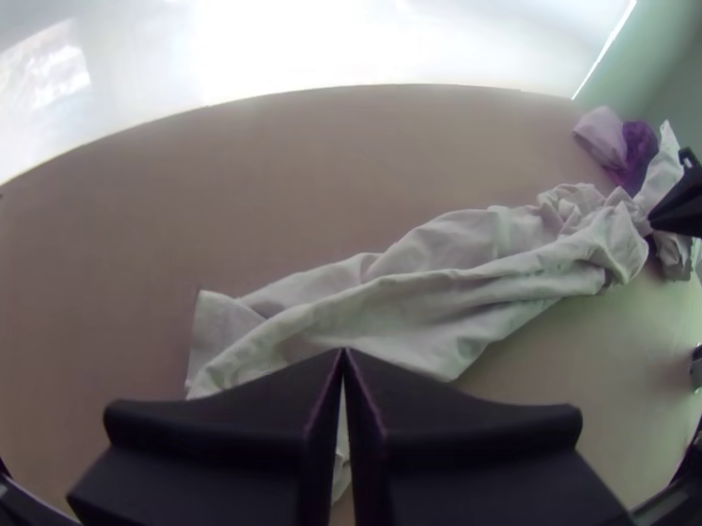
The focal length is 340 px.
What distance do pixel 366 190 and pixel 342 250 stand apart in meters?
0.08

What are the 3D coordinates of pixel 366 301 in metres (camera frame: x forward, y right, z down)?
(0.242, 0.011, 0.028)

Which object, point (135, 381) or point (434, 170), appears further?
point (434, 170)

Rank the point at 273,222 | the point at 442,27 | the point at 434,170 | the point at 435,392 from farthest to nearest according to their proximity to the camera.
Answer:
the point at 442,27
the point at 434,170
the point at 273,222
the point at 435,392

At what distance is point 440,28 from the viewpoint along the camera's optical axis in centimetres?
53.5

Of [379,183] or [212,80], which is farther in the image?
[212,80]

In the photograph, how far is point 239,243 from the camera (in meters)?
0.29

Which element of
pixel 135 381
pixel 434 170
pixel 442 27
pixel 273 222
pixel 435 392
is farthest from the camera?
pixel 442 27

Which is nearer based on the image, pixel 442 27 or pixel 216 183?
pixel 216 183

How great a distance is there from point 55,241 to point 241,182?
0.703 ft

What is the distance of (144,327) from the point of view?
232mm

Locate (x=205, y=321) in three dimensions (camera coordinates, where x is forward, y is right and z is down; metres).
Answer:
(0.215, -0.101, 0.041)

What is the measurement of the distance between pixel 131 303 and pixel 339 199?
0.724 feet

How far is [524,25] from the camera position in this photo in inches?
22.70

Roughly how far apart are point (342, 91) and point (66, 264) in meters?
0.41

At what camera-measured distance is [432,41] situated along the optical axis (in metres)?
0.56

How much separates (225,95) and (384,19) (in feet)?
1.02

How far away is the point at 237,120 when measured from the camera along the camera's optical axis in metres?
0.37

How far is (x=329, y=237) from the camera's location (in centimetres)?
30.8

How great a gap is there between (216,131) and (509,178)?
1.247 ft

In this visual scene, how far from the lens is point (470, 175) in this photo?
396mm

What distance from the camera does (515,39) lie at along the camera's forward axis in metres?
0.61

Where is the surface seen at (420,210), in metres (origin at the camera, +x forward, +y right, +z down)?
(0.347, 0.074, -0.055)
